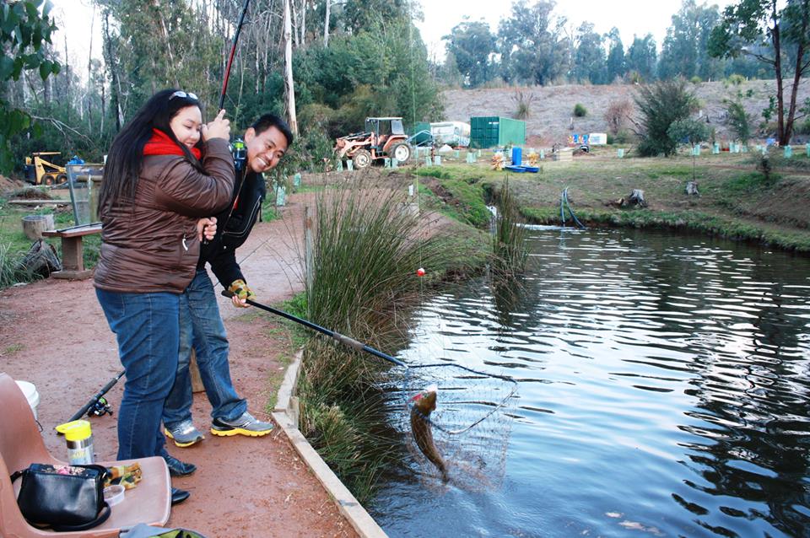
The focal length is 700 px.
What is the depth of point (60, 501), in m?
2.184
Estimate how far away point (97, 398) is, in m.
3.362
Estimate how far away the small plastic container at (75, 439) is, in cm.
250.2
